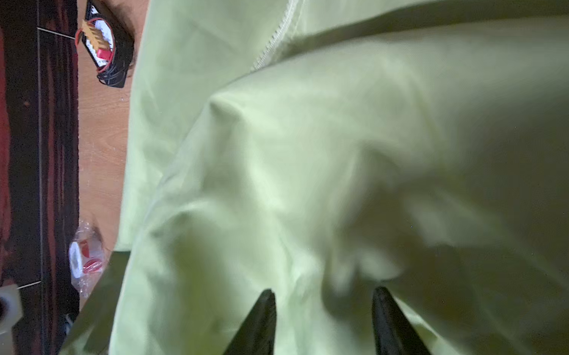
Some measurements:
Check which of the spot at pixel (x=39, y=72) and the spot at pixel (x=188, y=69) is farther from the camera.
The spot at pixel (x=39, y=72).
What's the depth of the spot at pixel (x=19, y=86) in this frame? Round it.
Approximately 53 cm.
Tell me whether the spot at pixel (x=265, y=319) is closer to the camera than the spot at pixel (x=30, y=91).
Yes.
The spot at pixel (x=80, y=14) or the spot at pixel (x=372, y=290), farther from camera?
The spot at pixel (x=80, y=14).
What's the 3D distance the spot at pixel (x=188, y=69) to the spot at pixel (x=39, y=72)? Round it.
Approximately 58 cm.
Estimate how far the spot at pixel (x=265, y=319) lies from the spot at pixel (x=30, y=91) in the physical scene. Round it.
Approximately 68 cm.
